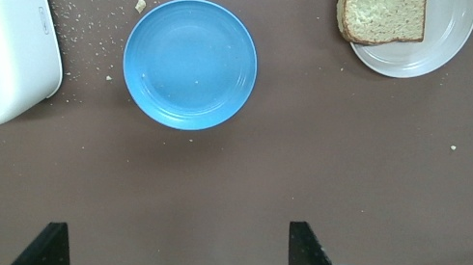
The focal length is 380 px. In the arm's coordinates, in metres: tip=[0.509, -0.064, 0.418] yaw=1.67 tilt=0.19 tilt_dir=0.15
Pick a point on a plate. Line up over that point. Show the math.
Plate: at (188, 53)
Going straight down, the gripper lands at: (194, 54)
Error right in the picture ≈ -0.009 m
Error up in the picture ≈ 0.002 m
Picture right, in the arm's axes = (cos(yaw), sin(yaw)) = (cos(1.67), sin(1.67)) = (-0.099, 0.995)
Picture up, in the arm's axes = (-sin(yaw), cos(yaw)) = (-0.995, -0.099)
Move = error right * picture right + error up * picture up = -0.009 * (-0.099, 0.995) + 0.002 * (-0.995, -0.099) = (-0.001, -0.009) m
Target = tip + move = (0.509, -0.064) + (-0.001, -0.009) = (0.508, -0.073) m
Length of the move = sqrt((-0.001)^2 + (-0.009)^2) = 0.009 m
Lined up before moving (within 0.02 m)? 0.009 < 0.02, so yes
